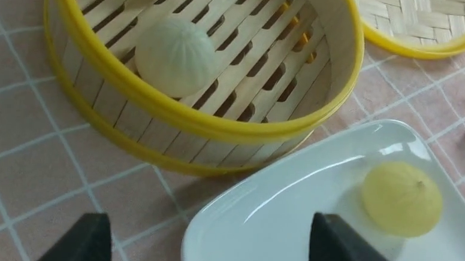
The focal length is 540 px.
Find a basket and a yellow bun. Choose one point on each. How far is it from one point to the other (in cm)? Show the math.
Basket: pixel (174, 115), depth: about 29.8 cm
Yellow bun: pixel (401, 199), depth: about 36.2 cm
Difference across the image: about 16.0 cm
Depth difference = 36.2 - 29.8 = 6.4 cm
Straight-line distance = sqrt(difference across the image^2 + depth difference^2) = sqrt(16.0^2 + 6.4^2) = 17.2 cm
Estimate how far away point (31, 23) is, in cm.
35.9
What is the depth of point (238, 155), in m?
0.331
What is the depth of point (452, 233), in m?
0.403
